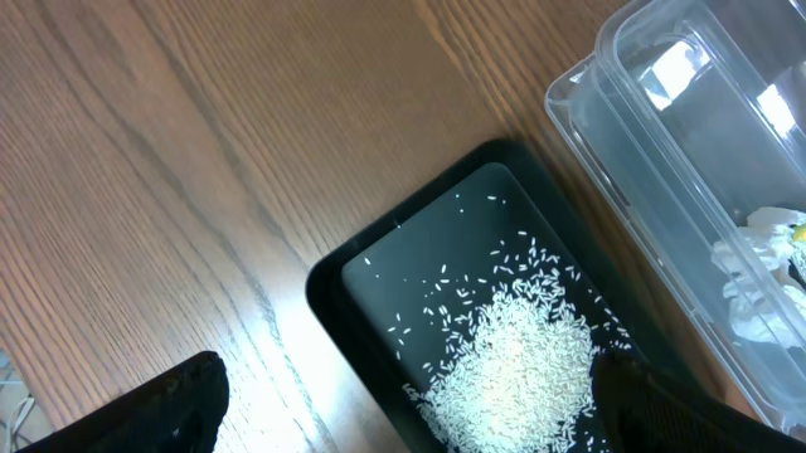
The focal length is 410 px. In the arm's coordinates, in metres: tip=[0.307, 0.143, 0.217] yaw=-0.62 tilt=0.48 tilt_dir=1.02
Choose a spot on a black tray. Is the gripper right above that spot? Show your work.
Black tray: at (373, 281)
Where the gripper would land: (414, 278)
Gap right in the picture ≈ -0.032 m
Gap up in the picture ≈ -0.003 m
Picture right, in the arm's axes = (cos(yaw), sin(yaw)) = (cos(-0.62), sin(-0.62)) = (0.814, -0.581)
Picture up, in the arm's axes = (-sin(yaw), cos(yaw)) = (0.581, 0.814)
Move = gap right × picture right + gap up × picture up = -0.032 × (0.814, -0.581) + (-0.003) × (0.581, 0.814) = (-0.028, 0.016) m
Target = tip + move = (0.307, 0.143) + (-0.028, 0.016) = (0.279, 0.159) m
Length of the move = √((-0.028)² + 0.016²) = 0.032 m
Lined up (within 0.02 m)? 0.032 ≥ 0.02, so no
